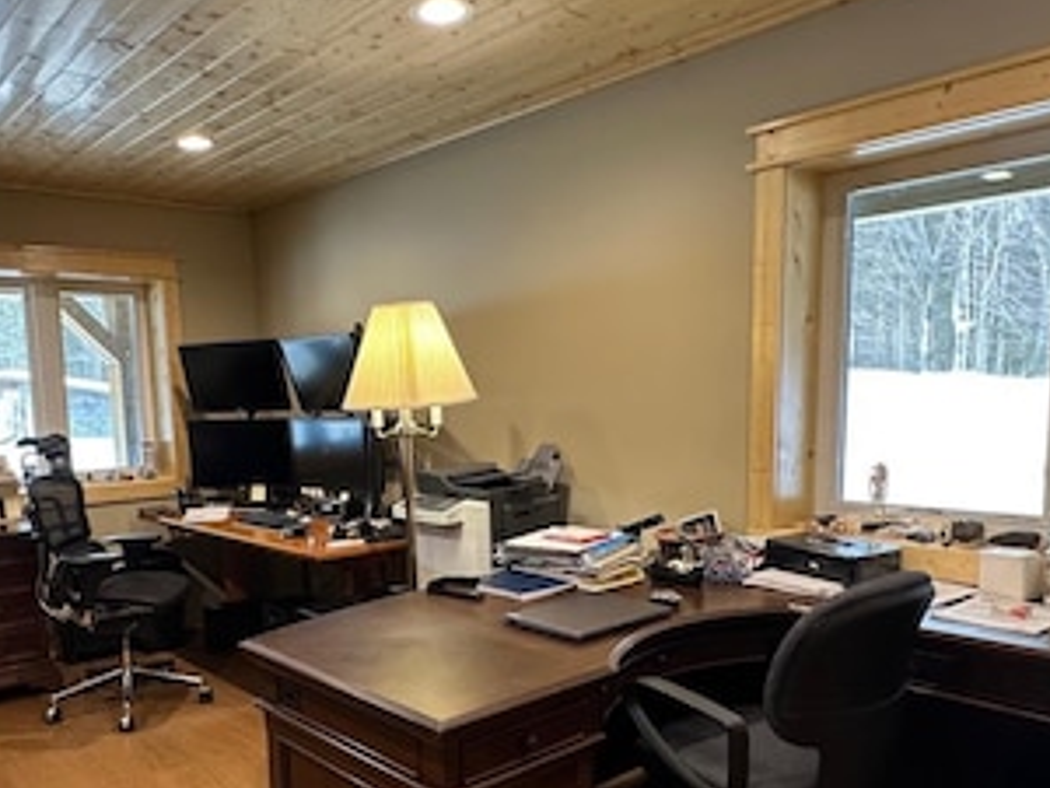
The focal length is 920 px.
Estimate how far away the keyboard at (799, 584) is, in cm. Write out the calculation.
Edges: (747, 576), (836, 597)
True span: about 24.9 cm
Apparent span = sqrt((836 - 747)^2 + (597 - 576)^2) = 91 px
Depth = focal length * true span / apparent span = 920 * 24.9 / 91 = 251.7 cm
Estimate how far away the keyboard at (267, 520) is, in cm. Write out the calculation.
Edges: (231, 512), (302, 523)
True span: about 33.2 cm
Apparent span = sqrt((302 - 231)^2 + (523 - 512)^2) = 72 px
Depth = focal length * true span / apparent span = 920 * 33.2 / 72 = 424.2 cm
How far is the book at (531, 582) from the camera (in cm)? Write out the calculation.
Edges: (484, 576), (567, 590)
True span: about 23.7 cm
Apparent span = sqrt((567 - 484)^2 + (590 - 576)^2) = 84 px
Depth = focal length * true span / apparent span = 920 * 23.7 / 84 = 259.6 cm
